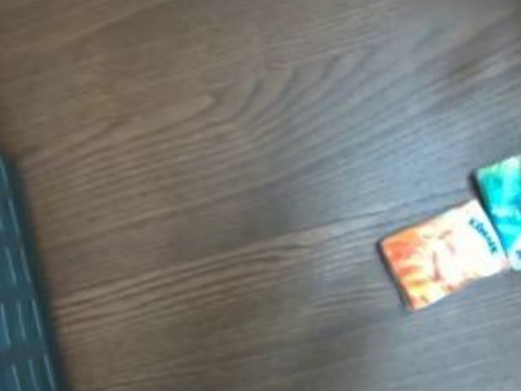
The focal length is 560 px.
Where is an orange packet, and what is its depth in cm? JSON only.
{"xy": [443, 252], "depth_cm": 37.4}
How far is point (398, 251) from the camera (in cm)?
38.2
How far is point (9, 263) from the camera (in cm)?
36.5
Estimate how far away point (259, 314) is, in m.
0.41
